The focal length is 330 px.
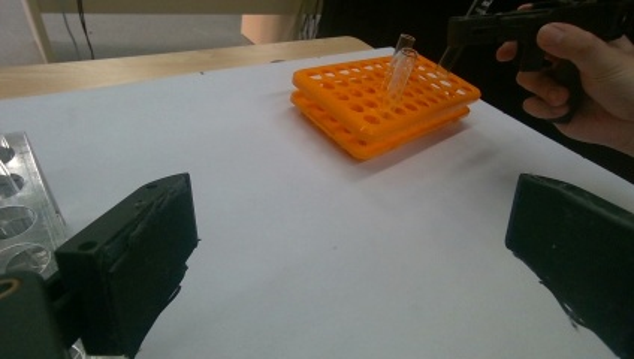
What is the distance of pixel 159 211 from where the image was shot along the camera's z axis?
7.2 centimetres

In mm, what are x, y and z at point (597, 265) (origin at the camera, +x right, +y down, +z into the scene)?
(61, 19, 69)

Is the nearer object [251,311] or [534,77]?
[251,311]

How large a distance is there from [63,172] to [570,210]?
0.307 meters

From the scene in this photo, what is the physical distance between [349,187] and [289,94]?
0.168m

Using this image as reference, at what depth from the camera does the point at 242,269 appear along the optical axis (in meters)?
0.223

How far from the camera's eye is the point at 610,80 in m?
0.269

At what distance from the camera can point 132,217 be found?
66mm

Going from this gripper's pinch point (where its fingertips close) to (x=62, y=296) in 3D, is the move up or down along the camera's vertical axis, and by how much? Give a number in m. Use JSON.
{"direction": "down", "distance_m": 0.019}

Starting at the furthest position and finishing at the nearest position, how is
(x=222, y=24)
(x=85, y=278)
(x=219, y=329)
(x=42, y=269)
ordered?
(x=222, y=24)
(x=219, y=329)
(x=42, y=269)
(x=85, y=278)

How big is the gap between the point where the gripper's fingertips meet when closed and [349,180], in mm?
209

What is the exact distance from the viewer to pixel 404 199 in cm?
31.7

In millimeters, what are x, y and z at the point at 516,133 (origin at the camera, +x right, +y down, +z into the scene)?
(297, -68, 480)

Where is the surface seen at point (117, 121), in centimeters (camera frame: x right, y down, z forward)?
(-18.8, -5.4, 30.4)

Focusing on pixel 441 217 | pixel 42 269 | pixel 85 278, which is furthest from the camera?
pixel 441 217

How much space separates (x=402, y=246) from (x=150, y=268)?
23.3cm

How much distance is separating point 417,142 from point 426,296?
21.1 cm

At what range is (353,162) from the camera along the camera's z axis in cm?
34.2

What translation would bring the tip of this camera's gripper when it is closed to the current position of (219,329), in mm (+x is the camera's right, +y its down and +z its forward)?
(-68, 87, 80)

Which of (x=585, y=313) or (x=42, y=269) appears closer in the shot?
(x=585, y=313)

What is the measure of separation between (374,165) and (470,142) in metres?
0.168

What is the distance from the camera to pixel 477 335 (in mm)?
226

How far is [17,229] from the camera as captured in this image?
0.134 m

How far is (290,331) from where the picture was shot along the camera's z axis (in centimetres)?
20.0

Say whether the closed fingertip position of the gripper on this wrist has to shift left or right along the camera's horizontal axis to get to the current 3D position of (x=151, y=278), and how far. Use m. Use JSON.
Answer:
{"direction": "left", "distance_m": 0.045}

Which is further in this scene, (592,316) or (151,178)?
(151,178)

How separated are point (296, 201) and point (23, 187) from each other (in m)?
0.180
